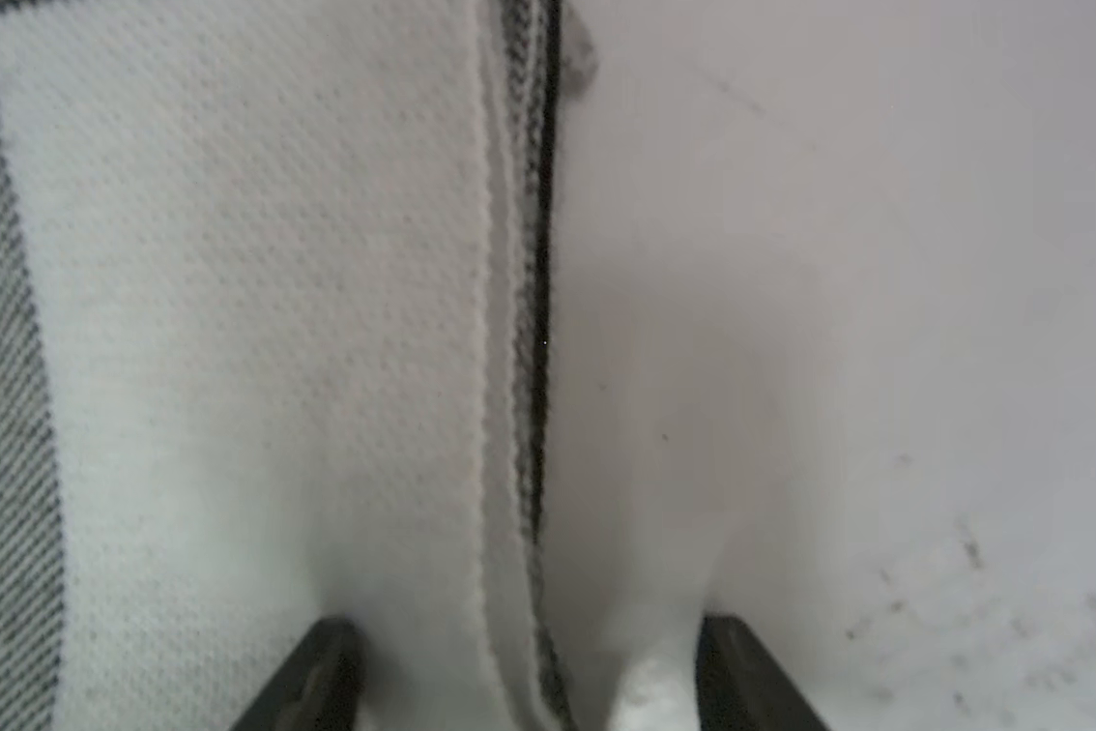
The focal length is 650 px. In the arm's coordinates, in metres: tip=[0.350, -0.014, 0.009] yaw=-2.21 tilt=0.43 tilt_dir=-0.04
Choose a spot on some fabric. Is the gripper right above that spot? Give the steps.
Fabric: at (66, 188)
Spot straight below the gripper: (511, 656)
Error right in the image ≈ -0.059 m
Error up in the image ≈ 0.063 m
Image right, in the arm's axes = (cos(yaw), sin(yaw)) = (cos(-2.21), sin(-2.21)) = (-0.597, -0.803)
Image up, in the arm's axes = (-sin(yaw), cos(yaw)) = (0.803, -0.597)
Move = error right · image right + error up · image up = -0.059 · (-0.597, -0.803) + 0.063 · (0.803, -0.597) = (0.086, 0.010) m
Goal = tip + move = (0.350, -0.014) + (0.086, 0.010) = (0.436, -0.004) m
Length of the move = √(0.086² + 0.010²) = 0.087 m
Lined up (within 0.02 m)? 0.087 ≥ 0.02, so no
